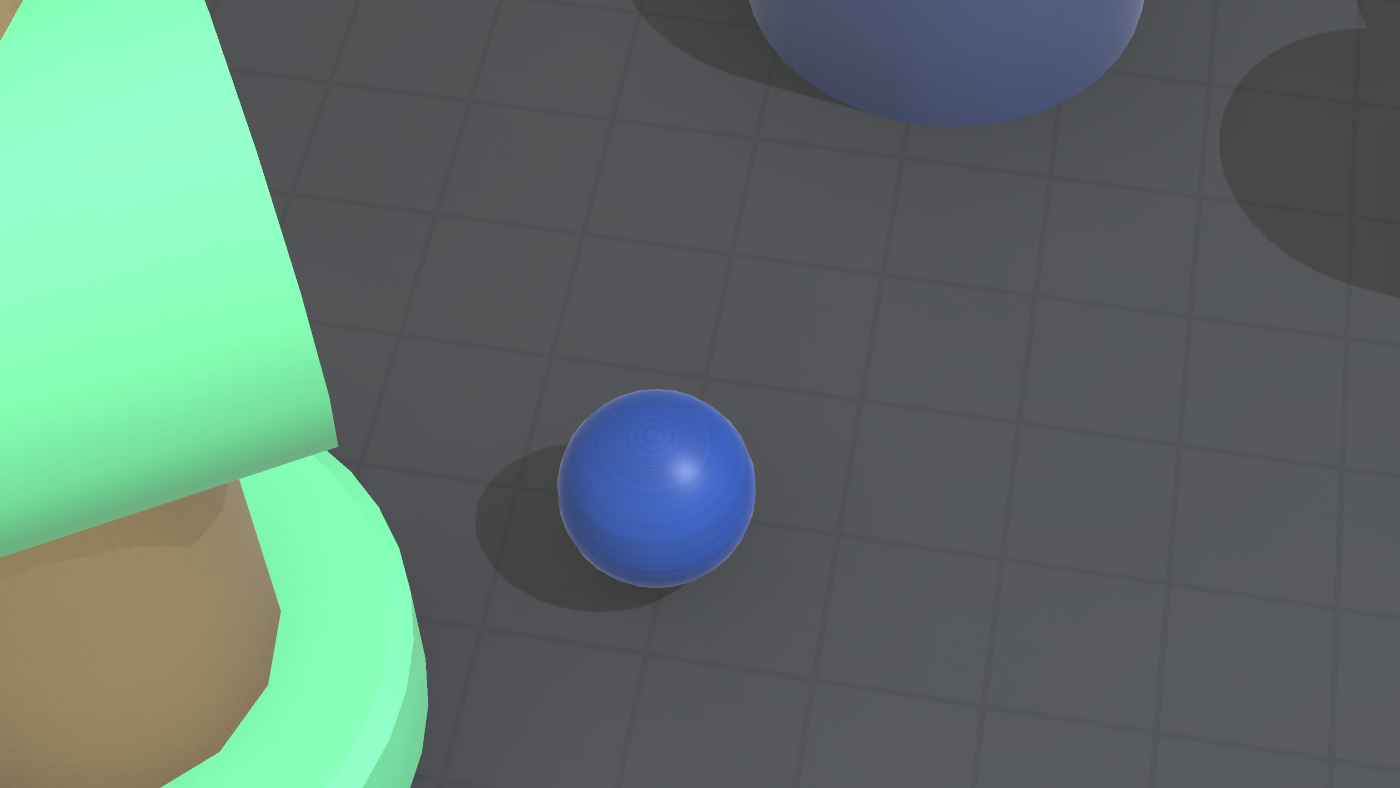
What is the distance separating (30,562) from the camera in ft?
1.201

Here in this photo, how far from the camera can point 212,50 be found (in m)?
0.324

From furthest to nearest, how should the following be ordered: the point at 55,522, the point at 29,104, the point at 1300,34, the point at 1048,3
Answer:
1. the point at 1300,34
2. the point at 1048,3
3. the point at 55,522
4. the point at 29,104

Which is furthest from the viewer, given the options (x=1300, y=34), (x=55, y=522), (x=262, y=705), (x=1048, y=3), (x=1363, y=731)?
(x=1300, y=34)

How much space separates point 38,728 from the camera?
0.409 meters

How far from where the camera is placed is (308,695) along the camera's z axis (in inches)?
17.61

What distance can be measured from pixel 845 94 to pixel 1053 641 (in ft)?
0.483

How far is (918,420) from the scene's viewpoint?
0.521 meters

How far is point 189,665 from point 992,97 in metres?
0.240

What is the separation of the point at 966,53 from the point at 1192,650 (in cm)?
14.5

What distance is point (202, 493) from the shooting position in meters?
0.393

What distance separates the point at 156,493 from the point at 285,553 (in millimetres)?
113

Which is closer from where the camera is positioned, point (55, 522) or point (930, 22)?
point (55, 522)

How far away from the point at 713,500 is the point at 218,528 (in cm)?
10.7

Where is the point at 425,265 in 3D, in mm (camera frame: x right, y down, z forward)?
(-62, -29, 546)

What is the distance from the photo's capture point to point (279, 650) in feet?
1.485

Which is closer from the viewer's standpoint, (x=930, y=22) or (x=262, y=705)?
(x=262, y=705)

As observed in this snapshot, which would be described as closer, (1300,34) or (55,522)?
(55,522)

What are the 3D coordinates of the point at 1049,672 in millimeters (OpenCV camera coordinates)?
(70, 56, 487)

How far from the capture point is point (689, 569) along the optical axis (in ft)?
1.571

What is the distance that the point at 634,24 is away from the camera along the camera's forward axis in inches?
23.05

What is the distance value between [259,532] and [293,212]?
0.111 metres

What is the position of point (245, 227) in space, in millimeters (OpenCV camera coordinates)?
(-61, -22, 325)
